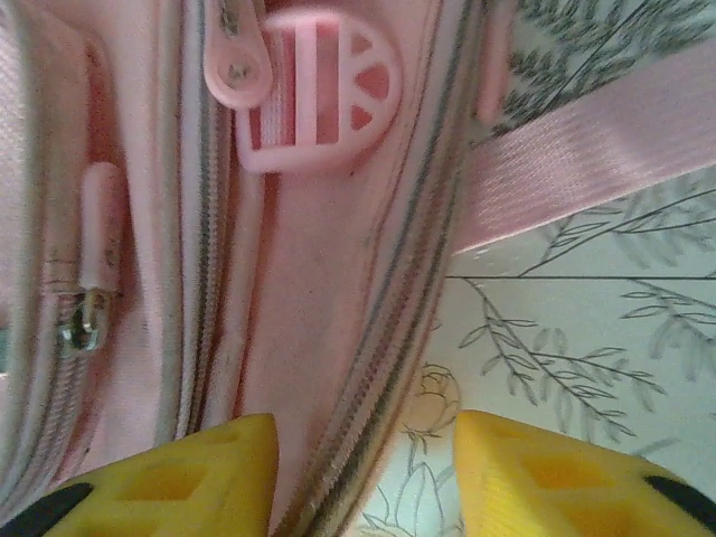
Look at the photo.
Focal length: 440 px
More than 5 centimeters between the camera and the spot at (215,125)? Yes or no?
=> Yes.
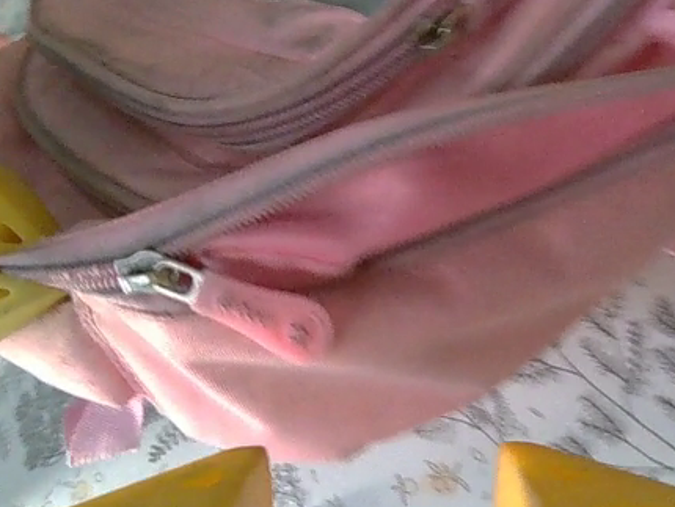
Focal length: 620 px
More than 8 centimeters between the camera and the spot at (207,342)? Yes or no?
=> Yes.
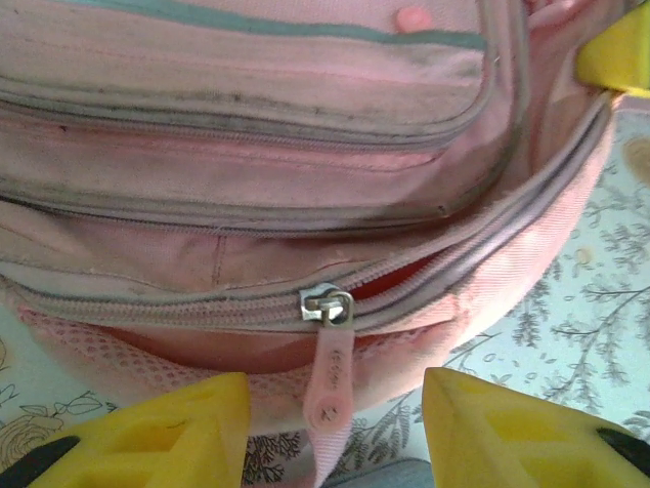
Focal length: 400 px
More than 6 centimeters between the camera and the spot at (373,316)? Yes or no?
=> Yes.
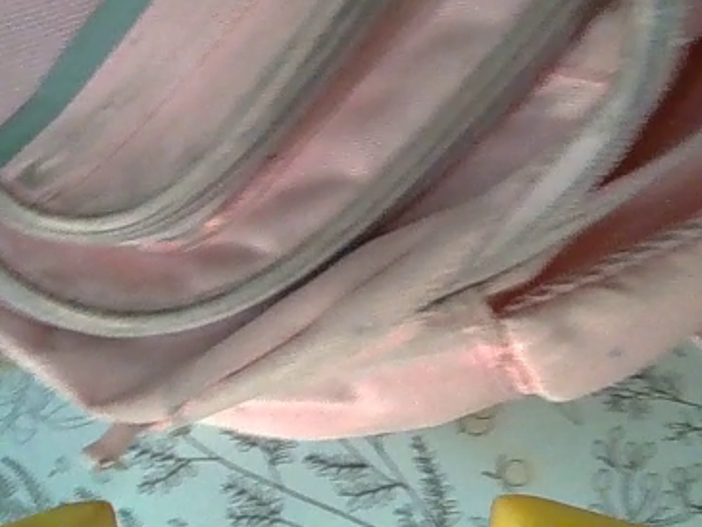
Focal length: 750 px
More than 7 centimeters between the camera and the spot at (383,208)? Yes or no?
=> Yes.
